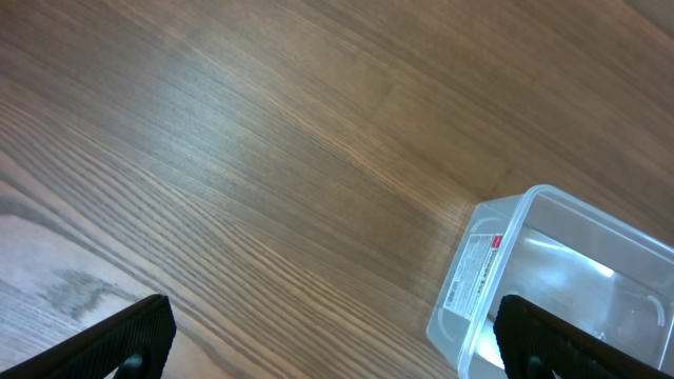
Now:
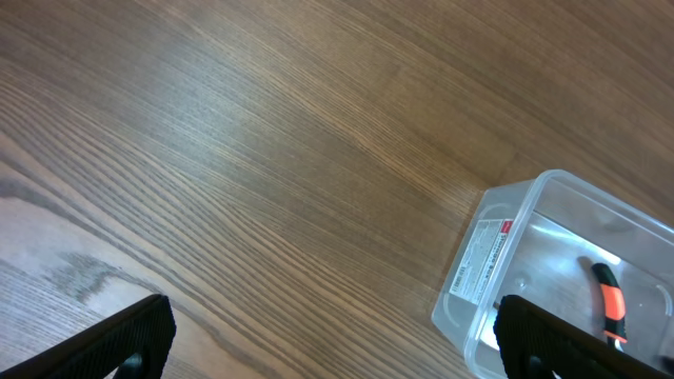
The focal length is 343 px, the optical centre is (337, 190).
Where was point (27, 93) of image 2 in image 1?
[27, 111]
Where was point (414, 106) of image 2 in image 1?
[407, 123]
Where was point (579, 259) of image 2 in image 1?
[572, 272]
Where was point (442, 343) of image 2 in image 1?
[438, 358]
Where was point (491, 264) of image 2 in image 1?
[482, 279]
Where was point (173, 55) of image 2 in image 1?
[171, 74]
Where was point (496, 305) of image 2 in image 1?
[490, 316]
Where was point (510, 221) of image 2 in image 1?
[500, 236]
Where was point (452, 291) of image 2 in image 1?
[445, 306]
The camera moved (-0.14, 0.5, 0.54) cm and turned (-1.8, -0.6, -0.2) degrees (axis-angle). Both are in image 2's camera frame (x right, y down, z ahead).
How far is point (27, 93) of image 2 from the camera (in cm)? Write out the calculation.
Same point in image 1: (27, 111)
Lens distortion: small
With the camera's turn undone = (27, 111) rotated by (1.8, 0.6, 0.2) degrees = (31, 99)
Disparity in y = 99 - 93 = 6 px, too small to triangulate
Depth ~ 31.6 cm
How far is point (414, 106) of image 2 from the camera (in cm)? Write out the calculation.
Same point in image 1: (407, 123)
Lens distortion: small
With the camera's turn undone = (407, 123) rotated by (1.8, 0.6, 0.2) degrees = (411, 112)
Disparity in y = 112 - 106 = 6 px, too small to triangulate
Depth ~ 37.1 cm
